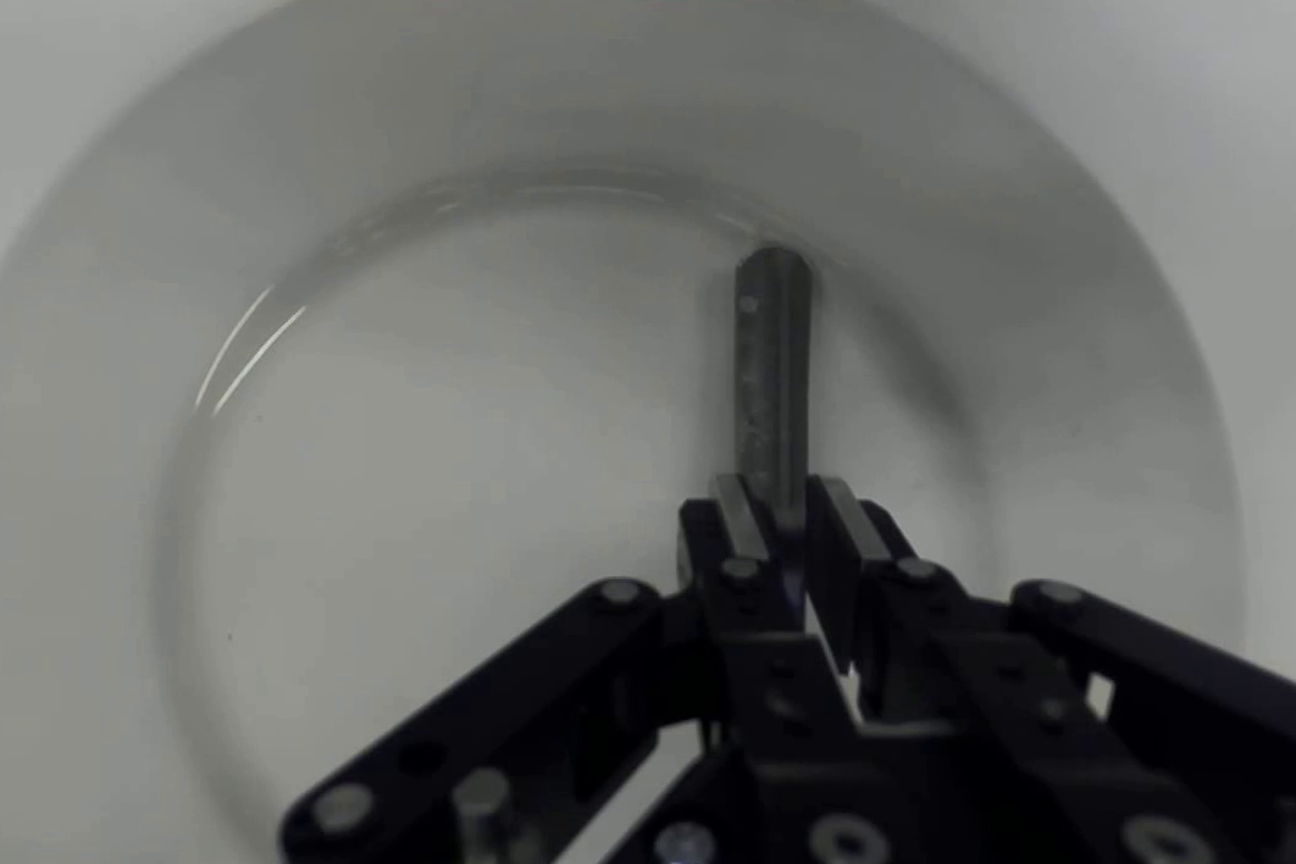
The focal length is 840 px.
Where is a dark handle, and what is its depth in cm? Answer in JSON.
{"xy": [773, 371], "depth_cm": 17.2}
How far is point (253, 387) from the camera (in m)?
0.183
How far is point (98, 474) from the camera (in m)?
0.176
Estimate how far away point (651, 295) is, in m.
0.180
